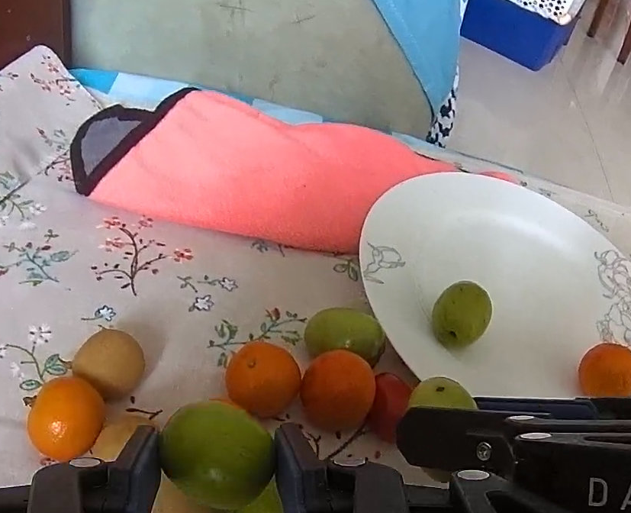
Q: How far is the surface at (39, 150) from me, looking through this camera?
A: 0.338 m.
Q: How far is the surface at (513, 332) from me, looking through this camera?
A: 0.291 m.
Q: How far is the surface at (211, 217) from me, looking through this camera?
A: 0.299 m.
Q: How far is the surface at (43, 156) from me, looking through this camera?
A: 0.338 m.
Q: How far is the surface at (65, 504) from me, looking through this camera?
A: 0.078 m.
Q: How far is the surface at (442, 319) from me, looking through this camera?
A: 0.262 m.
